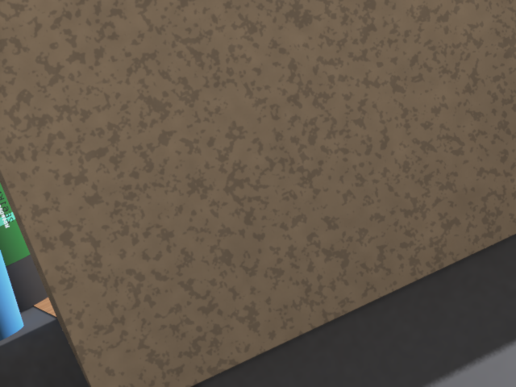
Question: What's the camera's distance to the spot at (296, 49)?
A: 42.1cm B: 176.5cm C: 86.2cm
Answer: A

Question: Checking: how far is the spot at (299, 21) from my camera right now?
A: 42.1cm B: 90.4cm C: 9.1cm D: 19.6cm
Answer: A

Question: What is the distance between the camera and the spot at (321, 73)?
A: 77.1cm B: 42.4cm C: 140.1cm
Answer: B

